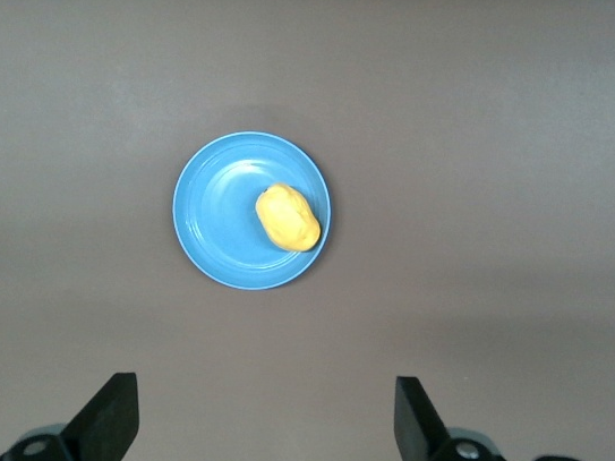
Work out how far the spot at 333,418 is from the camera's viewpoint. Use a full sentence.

Seen from the camera, the spot at 333,418 lies at a depth of 59.9cm.

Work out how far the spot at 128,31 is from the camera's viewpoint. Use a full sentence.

Seen from the camera, the spot at 128,31 lies at a depth of 55.1cm.

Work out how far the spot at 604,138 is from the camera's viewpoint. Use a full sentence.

Seen from the camera, the spot at 604,138 lies at a depth of 53.3cm.

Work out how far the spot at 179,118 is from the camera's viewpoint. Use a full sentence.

Seen from the camera, the spot at 179,118 lies at a depth of 56.1cm.

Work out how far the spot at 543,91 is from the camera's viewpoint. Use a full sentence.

Seen from the camera, the spot at 543,91 lies at a depth of 53.0cm.

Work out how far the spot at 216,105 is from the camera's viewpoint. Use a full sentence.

Seen from the camera, the spot at 216,105 lies at a depth of 55.6cm.

